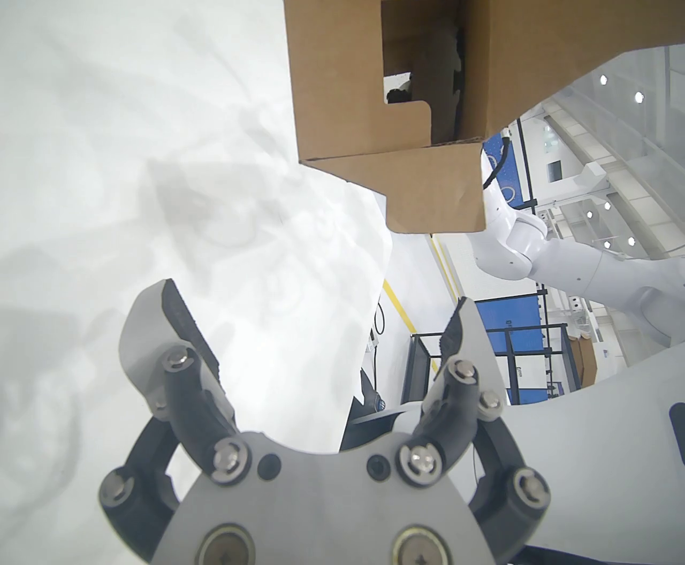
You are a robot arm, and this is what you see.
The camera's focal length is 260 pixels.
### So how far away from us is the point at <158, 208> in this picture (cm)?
22.5 cm

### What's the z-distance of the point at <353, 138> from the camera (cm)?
11.1 cm

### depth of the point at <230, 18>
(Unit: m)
0.326 m

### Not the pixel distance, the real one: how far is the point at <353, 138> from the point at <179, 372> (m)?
0.112 m

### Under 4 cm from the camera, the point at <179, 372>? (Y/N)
N

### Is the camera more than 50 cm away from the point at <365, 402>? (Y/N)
Y

